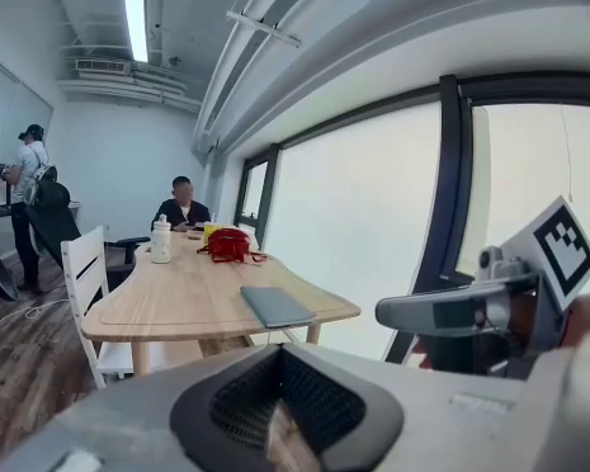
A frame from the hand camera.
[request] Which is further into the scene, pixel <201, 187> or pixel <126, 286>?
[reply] Pixel <201, 187>, I'd say.
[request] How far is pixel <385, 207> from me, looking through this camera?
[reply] Approximately 96.7 cm.
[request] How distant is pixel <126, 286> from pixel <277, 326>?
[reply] Estimated: 44.5 cm.
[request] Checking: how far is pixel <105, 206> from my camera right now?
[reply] About 242.3 cm.
